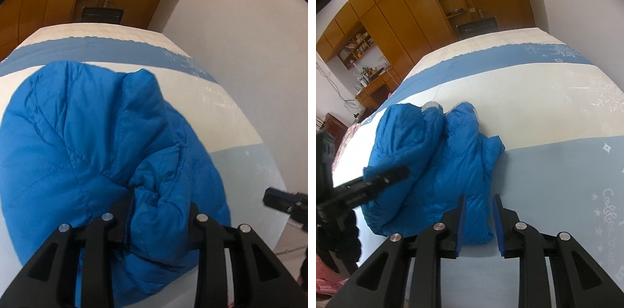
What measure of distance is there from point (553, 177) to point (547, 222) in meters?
0.07

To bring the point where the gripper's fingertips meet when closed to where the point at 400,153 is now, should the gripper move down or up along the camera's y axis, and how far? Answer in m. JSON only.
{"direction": "up", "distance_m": 0.044}

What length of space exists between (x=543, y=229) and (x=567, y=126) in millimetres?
205

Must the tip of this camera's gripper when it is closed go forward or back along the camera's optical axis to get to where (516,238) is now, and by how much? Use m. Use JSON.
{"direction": "back", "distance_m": 0.060}

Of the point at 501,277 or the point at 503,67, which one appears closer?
the point at 501,277

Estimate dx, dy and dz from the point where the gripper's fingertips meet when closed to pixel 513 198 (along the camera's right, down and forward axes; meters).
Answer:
(0.061, 0.029, 0.088)

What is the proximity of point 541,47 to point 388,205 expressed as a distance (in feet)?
2.64

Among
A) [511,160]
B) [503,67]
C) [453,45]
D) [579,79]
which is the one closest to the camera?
[511,160]

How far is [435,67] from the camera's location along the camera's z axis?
0.70 meters

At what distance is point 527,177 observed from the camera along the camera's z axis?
22.6cm

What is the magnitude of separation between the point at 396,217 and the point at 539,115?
1.151 ft

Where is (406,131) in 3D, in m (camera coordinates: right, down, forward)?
(-0.102, -0.037, 0.220)

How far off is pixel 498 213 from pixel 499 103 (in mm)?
309

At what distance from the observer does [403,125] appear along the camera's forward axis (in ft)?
0.73

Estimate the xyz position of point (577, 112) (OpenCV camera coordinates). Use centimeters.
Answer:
(24.1, -9.7, 25.5)

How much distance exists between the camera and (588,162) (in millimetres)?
196

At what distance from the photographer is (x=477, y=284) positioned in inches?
6.16

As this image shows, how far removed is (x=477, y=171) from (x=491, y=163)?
3.3cm

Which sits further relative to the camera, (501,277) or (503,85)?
(503,85)

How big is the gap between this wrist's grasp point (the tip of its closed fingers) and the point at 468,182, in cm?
8.2

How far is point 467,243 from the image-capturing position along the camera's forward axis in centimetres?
18.5

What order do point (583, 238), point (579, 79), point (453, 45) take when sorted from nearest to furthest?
point (583, 238) → point (579, 79) → point (453, 45)

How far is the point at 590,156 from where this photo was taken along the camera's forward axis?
19.9 cm

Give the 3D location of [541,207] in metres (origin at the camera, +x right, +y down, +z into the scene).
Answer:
(0.107, 0.080, 0.193)

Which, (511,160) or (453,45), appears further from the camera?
(453,45)

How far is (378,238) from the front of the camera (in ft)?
0.84

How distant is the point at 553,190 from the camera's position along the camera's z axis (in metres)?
0.20
